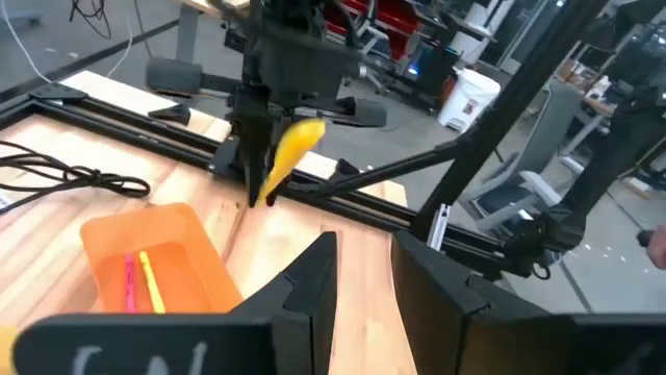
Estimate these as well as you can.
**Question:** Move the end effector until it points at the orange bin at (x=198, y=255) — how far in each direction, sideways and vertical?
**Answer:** 20.0 centimetres left; 18.6 centimetres down

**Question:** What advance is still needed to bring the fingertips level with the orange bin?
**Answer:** 30.6 centimetres

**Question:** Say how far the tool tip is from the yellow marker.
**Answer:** 16.9 centimetres

